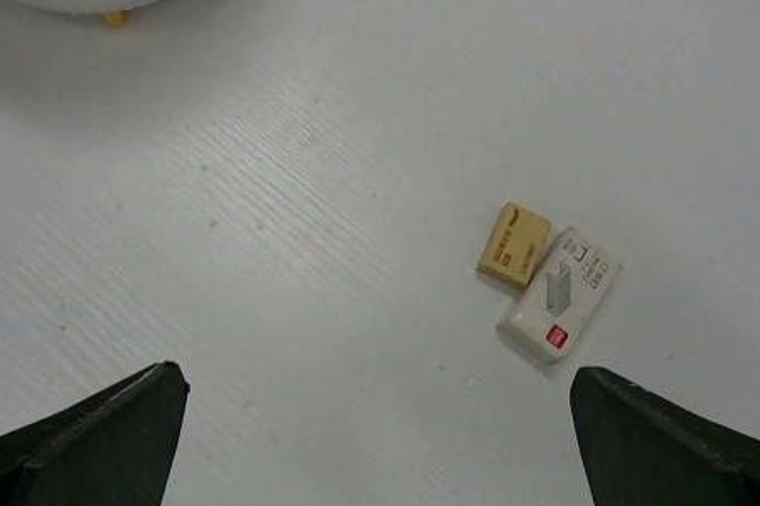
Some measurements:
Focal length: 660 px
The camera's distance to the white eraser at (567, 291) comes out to two hundred eighty-three millimetres.
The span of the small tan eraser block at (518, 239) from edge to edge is twenty-two millimetres.
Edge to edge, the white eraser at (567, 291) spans thirty millimetres.
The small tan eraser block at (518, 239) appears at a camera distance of two hundred eighty-seven millimetres.
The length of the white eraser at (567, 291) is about fifty-five millimetres.
